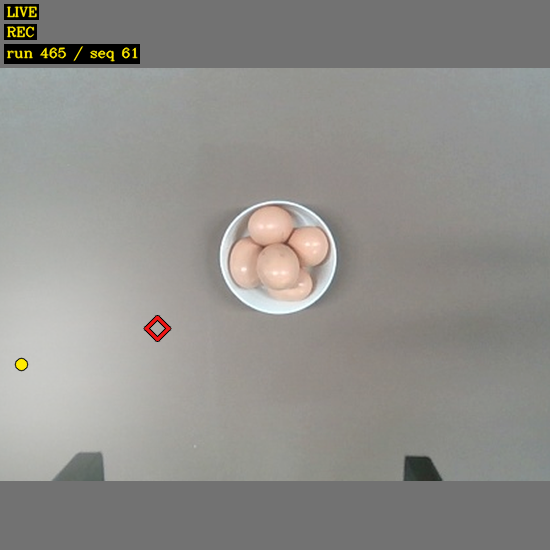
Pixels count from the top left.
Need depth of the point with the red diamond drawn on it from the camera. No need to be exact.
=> 60 centimeters
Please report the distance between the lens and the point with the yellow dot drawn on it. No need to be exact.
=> 62 centimeters
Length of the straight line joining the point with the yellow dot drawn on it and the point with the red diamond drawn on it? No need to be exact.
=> 17 centimeters
